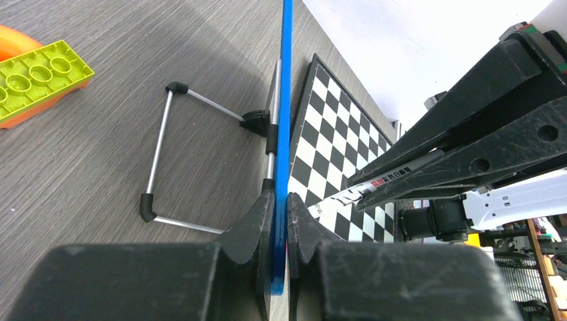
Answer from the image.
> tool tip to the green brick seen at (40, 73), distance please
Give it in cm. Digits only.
20.5
